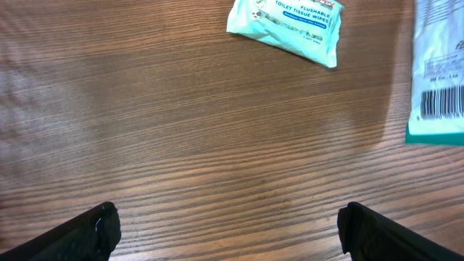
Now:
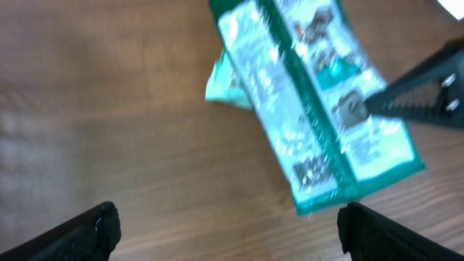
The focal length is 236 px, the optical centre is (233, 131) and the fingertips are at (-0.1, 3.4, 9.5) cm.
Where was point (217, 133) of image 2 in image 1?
[238, 70]
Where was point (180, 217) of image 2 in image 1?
[198, 158]
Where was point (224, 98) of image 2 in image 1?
[248, 29]
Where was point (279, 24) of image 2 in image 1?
out of view
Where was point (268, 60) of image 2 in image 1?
out of view
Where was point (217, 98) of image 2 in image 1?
[240, 29]
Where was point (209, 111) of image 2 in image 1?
[231, 45]
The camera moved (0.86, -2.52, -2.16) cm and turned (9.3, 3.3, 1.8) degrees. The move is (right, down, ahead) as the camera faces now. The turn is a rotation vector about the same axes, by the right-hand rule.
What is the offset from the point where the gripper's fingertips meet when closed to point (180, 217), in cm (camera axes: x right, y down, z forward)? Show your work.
Match in image 1: (198, 158)
Lens distortion: small
Corrected for the turn = (198, 158) rotated by (-9.3, -3.3, -1.8) degrees = (184, 200)
Parallax in y = 200 - 217 = -17 px
Pixels from centre = 200 - 131 = 69 px
Depth = (focal length * move down - pixels from centre * move ahead) / parallax = (236 * (-2.52) - 69 * (-2.16)) / (-17) = (-594.72 - (-149.04)) / (-17) = -445.68 / (-17) = 26.2 cm
Right of the camera = (x - centre x) * depth / focal length = (180 - 233) * 26.2 / 236 = -5.9 cm
Down from the camera = (y - centre y) * depth / focal length = (217 - 131) * 26.2 / 236 = 9.5 cm
Offset = (right, down, depth) - fingertips = (-5.9, 9.5, 26.2) - (-0.1, 3.4, 9.5) = (-5.8, 6.1, 16.7) cm
If I closed now, would that point be between the fingertips? no
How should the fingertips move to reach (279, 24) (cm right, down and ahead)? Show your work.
Match in image 1: out of view, so can't triangulate
Estimated depth ≈ 24.4 cm
Right of the camera = (x - centre x) * depth / focal length = (279 - 233) * 24.4 / 236 = 4.8 cm
Down from the camera = (y - centre y) * depth / focal length = (24 - 131) * 24.4 / 236 = -11.1 cm
Offset = (right, down, depth) - fingertips = (4.8, -11.1, 24.4) - (-0.1, 3.4, 9.5) = (4.9, -14.5, 14.9) cm
If I closed now, would that point be between the fingertips? no
